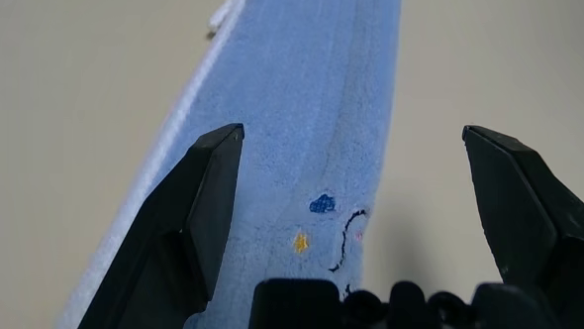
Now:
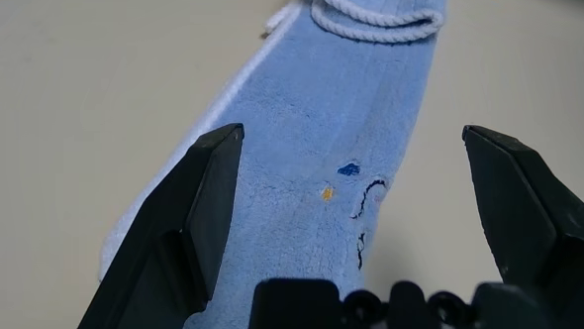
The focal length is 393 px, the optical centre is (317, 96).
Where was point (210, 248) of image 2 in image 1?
on the gripper
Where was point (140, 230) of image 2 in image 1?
on the gripper
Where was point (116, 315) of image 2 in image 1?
on the gripper
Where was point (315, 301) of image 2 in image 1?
on the gripper
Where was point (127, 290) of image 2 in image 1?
on the gripper
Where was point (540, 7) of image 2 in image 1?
out of view
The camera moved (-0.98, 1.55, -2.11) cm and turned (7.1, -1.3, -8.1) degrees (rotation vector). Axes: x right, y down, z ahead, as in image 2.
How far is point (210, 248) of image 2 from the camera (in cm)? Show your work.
In image 1: it moves with the camera, so can't triangulate
Depth ≈ 8.8 cm
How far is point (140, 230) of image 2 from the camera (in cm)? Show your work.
In image 1: it moves with the camera, so can't triangulate
Depth ≈ 7.4 cm
